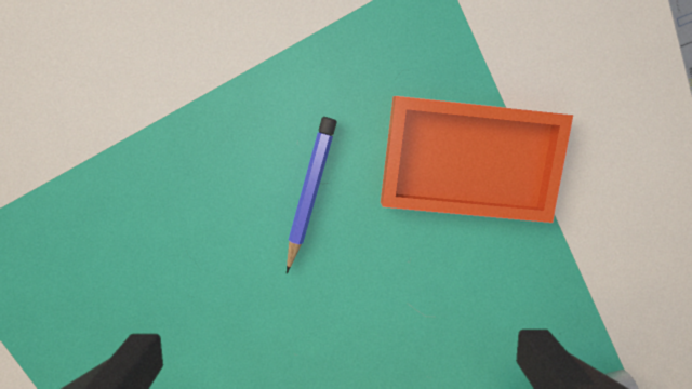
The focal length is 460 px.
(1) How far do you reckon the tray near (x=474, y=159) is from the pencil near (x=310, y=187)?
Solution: 9 cm
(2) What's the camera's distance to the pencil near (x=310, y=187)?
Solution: 24 cm
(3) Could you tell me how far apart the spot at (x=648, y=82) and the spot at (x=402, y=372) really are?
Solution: 21 cm
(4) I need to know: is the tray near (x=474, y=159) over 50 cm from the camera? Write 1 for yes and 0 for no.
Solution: 0
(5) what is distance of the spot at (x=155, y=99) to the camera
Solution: 24 cm
